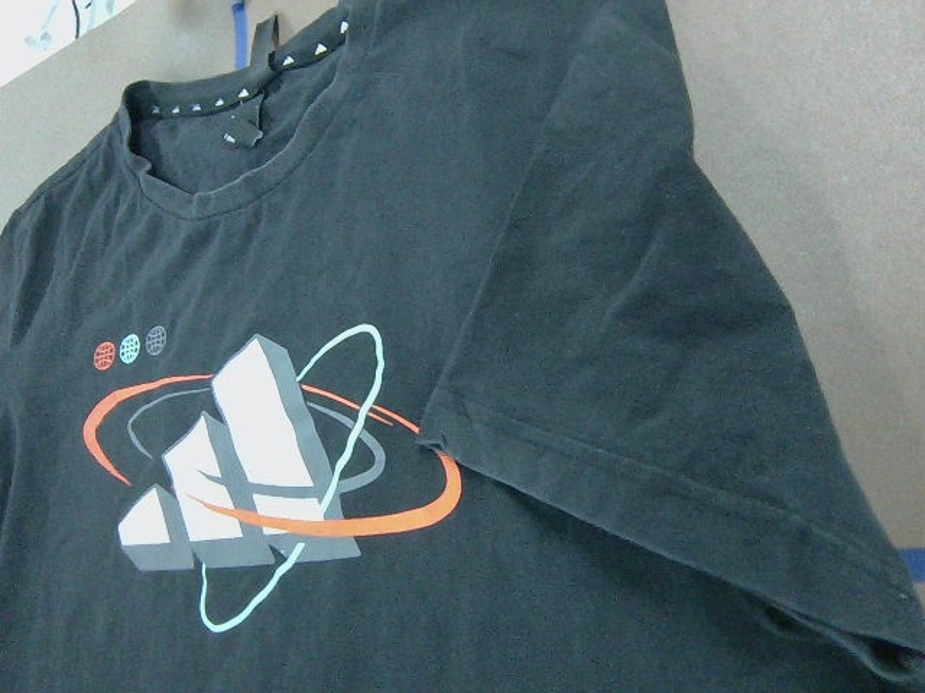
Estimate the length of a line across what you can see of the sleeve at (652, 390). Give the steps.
Real size ≈ 12.9 cm
Edge pixels: (473, 468), (797, 329)
Size in pixels = √((797 - 473)² + (468 - 329)²) = 353 px
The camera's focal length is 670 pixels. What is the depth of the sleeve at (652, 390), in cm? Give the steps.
Distance from the camera = focal length · real size / size in pixels = 670 · 12.9 / 353 = 24.5 cm
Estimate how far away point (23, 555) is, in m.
0.402
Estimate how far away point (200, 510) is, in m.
0.345
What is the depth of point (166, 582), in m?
0.346
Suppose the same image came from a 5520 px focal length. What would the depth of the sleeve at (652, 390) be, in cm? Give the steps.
Distance from the camera = focal length · real size / size in pixels = 5520 · 12.9 / 353 = 201.7 cm
